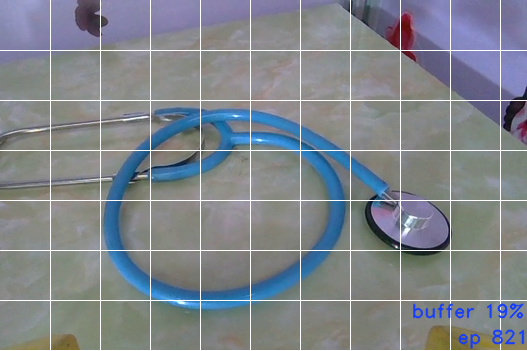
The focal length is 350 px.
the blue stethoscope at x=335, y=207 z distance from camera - 196 mm.
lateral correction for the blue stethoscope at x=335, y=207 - Right.
